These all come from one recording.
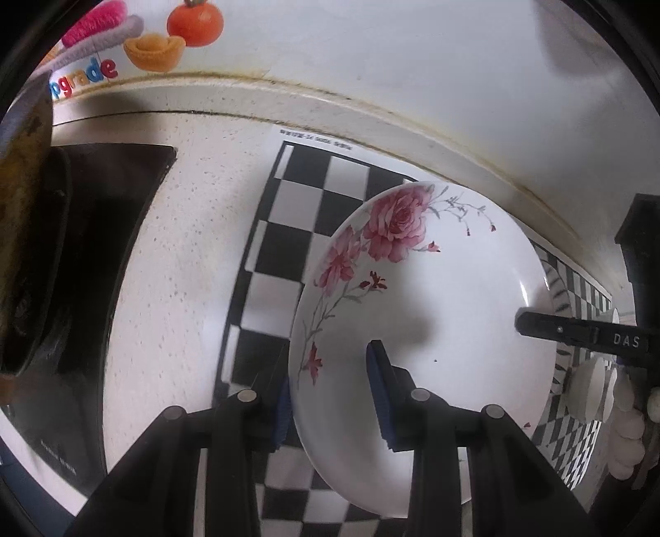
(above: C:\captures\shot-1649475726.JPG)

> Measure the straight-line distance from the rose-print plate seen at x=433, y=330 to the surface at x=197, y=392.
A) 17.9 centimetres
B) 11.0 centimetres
A
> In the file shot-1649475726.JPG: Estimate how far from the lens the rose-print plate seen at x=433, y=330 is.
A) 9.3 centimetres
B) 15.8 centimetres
B
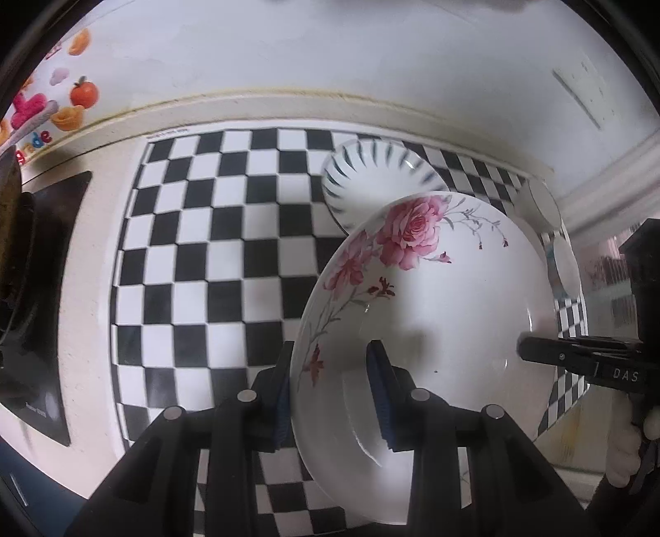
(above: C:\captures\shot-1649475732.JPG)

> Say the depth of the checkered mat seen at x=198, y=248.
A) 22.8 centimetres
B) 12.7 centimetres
A
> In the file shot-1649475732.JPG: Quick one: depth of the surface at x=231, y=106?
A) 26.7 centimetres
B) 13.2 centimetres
A
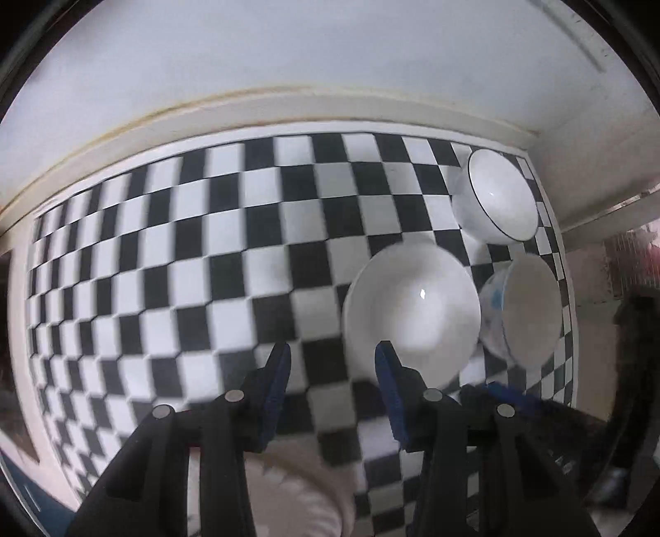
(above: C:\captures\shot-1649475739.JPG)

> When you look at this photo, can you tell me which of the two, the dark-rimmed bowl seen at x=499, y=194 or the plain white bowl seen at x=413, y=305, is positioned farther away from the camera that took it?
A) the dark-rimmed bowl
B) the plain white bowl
A
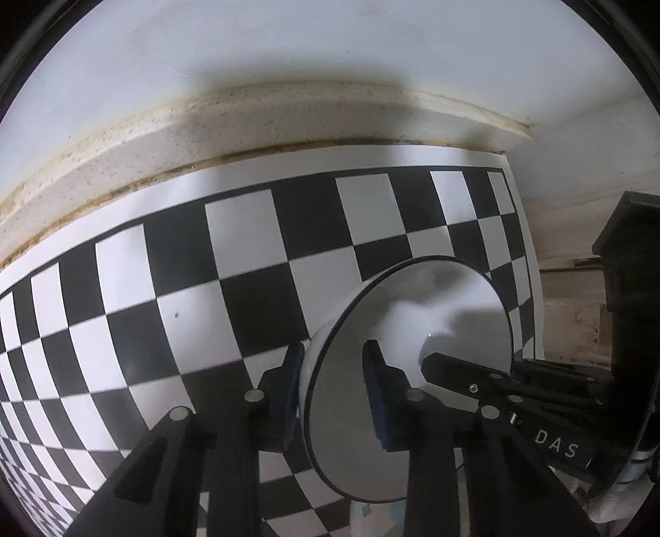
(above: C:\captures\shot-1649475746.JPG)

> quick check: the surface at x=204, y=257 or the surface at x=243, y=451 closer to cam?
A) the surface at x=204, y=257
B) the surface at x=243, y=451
B
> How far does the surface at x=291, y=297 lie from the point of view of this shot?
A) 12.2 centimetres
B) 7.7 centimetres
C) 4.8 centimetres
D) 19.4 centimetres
A
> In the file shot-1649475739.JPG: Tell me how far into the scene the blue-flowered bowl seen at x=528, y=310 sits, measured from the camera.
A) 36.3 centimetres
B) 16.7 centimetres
B
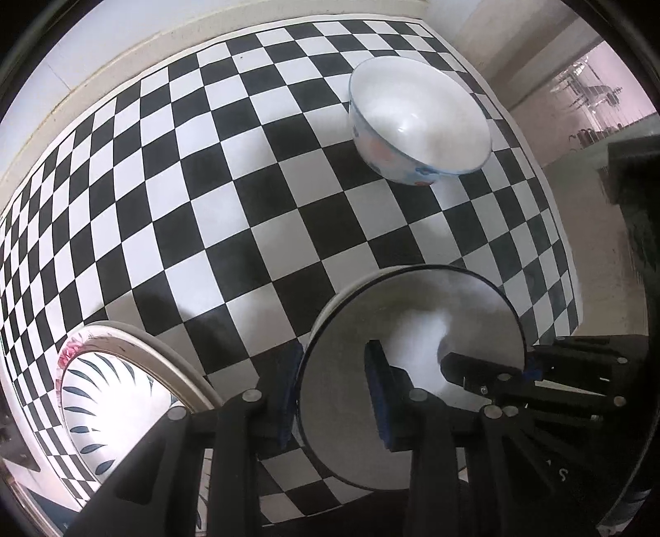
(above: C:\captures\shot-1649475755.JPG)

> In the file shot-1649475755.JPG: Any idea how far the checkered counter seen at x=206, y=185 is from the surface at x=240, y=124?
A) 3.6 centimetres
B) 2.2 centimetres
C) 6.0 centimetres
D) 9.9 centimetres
C
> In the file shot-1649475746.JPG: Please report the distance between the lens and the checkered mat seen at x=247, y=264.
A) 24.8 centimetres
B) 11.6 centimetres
B
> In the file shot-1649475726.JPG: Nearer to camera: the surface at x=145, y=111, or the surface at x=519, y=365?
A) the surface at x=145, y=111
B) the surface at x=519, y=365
B
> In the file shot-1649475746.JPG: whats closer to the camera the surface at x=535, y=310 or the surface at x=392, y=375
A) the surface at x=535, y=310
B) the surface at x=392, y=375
B
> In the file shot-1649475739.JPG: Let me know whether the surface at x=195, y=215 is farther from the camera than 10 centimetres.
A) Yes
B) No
A
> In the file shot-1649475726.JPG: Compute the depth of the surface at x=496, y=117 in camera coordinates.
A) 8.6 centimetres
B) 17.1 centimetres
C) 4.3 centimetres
B
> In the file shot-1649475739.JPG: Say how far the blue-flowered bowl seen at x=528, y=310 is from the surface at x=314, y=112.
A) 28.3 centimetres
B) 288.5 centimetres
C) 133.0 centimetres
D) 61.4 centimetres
A
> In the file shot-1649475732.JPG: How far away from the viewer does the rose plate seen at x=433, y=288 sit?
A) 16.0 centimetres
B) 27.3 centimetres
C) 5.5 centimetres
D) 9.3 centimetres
A
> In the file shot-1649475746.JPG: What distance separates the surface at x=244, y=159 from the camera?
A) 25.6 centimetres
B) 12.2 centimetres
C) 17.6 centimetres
B
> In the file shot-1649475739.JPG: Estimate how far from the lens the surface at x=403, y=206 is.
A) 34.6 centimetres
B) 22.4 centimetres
B
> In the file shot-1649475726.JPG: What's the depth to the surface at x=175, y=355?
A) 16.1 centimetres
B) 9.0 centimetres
A
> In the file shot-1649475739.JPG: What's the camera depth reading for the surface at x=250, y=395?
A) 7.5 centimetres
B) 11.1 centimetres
A
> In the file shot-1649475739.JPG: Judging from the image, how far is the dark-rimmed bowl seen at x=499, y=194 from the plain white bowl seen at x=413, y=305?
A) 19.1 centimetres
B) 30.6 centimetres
A
